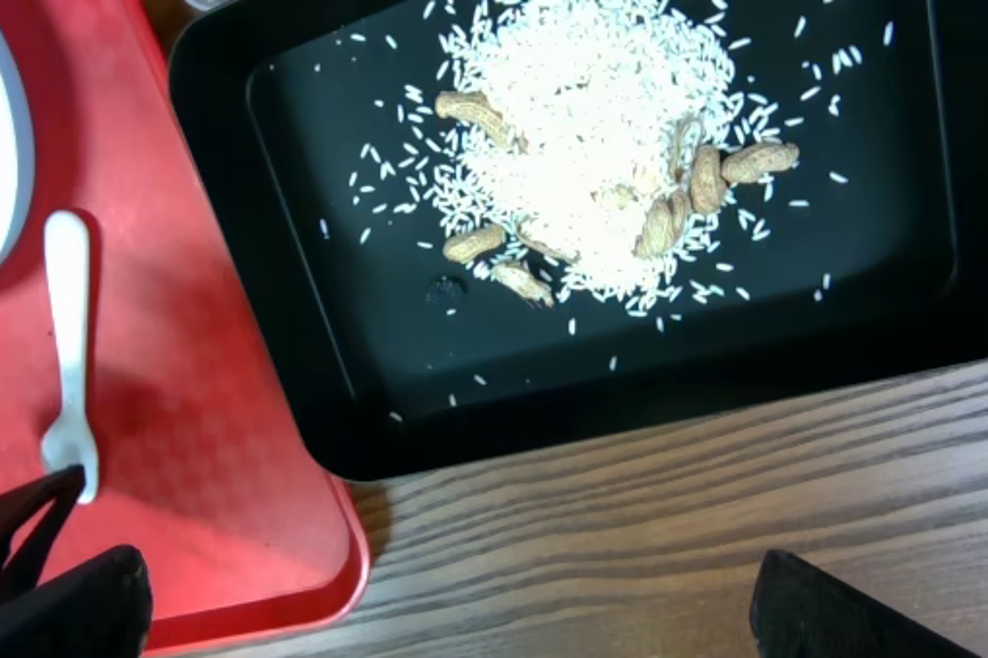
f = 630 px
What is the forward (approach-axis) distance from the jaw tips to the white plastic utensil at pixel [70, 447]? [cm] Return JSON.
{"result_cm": 20.2}
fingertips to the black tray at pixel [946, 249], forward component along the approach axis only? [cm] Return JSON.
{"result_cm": 15.3}
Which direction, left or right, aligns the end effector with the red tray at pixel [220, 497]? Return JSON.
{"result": "left"}
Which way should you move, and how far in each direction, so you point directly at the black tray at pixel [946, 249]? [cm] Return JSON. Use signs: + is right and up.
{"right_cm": 18.2, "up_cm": 0.9}
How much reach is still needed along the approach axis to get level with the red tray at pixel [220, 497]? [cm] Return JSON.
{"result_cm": 19.0}
